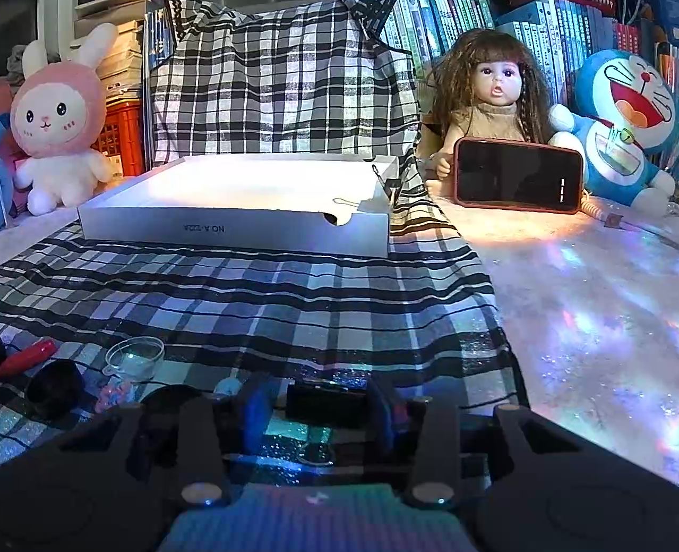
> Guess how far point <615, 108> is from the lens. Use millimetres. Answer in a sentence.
Relative to the camera, point <615, 108> sits at a depth of 404 mm.
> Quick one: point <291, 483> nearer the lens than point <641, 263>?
yes
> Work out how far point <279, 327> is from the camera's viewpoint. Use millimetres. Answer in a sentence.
Looking through the camera, point <279, 327> is about 215 mm away.
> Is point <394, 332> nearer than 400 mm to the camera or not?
yes
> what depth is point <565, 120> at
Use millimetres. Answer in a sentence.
The distance from the camera to point <565, 120> is 439 mm.
